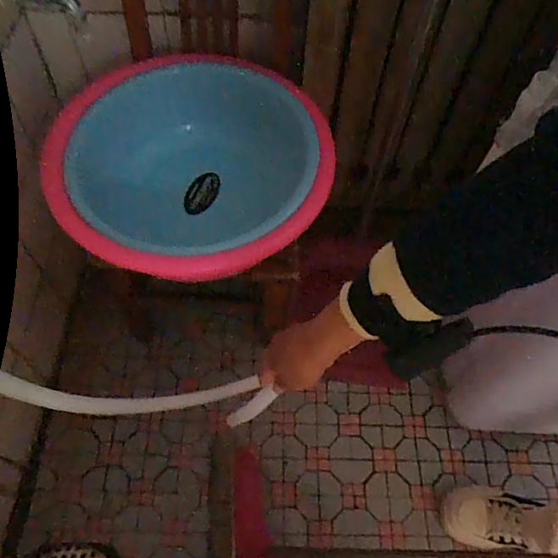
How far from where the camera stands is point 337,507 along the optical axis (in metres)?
0.850

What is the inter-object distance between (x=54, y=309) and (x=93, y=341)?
8.9 cm

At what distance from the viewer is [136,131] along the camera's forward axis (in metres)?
0.731

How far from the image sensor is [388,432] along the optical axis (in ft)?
2.990

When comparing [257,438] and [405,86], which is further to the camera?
[257,438]

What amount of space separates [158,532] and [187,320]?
1.206 ft

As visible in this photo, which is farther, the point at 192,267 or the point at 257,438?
the point at 257,438

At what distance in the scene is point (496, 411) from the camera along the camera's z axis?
30.13 inches

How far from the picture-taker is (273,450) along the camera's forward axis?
0.886 meters

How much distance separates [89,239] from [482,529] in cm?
73.8

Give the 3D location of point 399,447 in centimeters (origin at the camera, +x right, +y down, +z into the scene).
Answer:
(21.9, 30.5, 90.0)

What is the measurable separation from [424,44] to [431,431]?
0.647m

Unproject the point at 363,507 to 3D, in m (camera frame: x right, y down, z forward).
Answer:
(0.145, 0.393, 0.853)

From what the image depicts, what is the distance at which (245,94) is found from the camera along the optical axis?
0.718 meters

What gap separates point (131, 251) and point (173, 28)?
377 mm

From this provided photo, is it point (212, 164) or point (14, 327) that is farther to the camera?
point (14, 327)

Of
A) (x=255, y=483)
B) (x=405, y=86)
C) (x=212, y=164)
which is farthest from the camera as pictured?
(x=255, y=483)

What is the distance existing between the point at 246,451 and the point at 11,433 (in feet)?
1.297

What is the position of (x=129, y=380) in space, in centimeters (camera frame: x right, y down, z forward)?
(-28.0, 19.0, 92.9)

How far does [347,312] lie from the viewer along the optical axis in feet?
1.317

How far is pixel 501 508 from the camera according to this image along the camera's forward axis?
79.8 centimetres

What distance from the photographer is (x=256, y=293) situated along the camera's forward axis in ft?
3.133

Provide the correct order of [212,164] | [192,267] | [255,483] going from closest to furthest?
[192,267] < [212,164] < [255,483]
